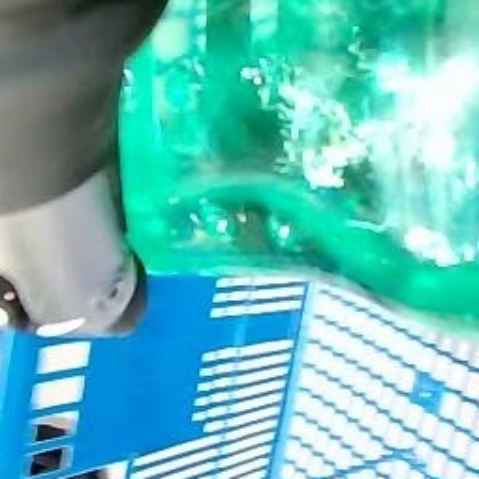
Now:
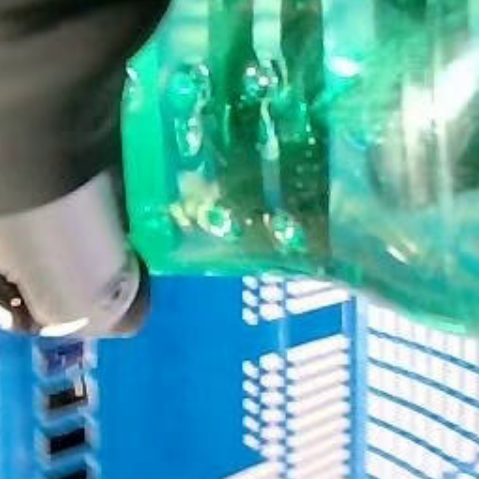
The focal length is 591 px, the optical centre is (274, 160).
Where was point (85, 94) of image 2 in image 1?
on the gripper
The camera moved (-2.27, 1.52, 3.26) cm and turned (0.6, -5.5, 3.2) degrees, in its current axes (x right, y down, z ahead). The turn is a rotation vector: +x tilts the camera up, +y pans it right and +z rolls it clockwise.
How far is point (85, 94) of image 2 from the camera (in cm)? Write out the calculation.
In image 1: it moves with the camera, so can't triangulate
Depth ≈ 6.4 cm
